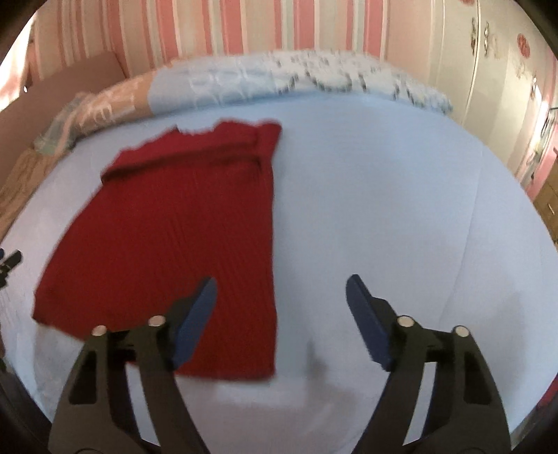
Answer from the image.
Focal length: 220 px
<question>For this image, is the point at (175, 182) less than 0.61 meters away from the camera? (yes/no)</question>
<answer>Yes</answer>
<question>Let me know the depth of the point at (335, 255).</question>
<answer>~0.236 meters</answer>
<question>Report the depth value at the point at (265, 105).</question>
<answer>~0.630 meters</answer>
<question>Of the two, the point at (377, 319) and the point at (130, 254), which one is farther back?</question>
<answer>The point at (130, 254)</answer>
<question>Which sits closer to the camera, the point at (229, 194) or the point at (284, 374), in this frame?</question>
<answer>The point at (284, 374)</answer>
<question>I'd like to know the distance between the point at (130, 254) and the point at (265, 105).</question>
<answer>~0.602 meters</answer>
